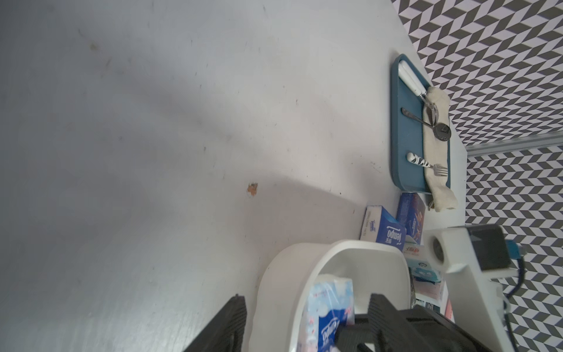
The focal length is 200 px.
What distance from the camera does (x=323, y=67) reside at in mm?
224

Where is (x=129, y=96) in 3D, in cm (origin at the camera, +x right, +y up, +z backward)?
(-9.4, 4.7, -11.3)

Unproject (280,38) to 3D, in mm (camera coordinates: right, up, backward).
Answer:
(-11, 128, -186)

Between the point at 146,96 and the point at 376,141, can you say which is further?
the point at 376,141

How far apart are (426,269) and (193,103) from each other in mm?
357

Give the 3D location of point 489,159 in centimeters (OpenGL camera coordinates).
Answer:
(69.5, 8.2, -69.5)

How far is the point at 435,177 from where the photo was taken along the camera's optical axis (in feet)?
1.347

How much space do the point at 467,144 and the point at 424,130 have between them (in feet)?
1.626

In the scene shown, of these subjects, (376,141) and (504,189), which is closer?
(376,141)

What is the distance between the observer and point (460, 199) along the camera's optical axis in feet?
1.998

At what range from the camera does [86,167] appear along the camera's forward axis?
0.333 ft

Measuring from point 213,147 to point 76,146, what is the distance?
68 millimetres

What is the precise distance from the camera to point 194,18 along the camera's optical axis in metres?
0.137

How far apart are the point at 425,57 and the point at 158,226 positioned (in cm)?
58.1

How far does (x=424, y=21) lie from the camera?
15.05 inches

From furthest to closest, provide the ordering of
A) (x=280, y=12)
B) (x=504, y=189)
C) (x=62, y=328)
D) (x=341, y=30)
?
(x=504, y=189) > (x=341, y=30) > (x=280, y=12) > (x=62, y=328)

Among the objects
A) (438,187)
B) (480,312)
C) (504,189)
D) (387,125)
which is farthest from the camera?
(504,189)

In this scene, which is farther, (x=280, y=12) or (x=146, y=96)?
(x=280, y=12)

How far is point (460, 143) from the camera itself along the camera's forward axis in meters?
0.618

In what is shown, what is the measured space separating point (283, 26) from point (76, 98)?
167mm

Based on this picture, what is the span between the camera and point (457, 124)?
63.0 cm

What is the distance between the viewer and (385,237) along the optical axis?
254mm

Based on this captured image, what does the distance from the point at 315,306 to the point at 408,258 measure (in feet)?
0.730
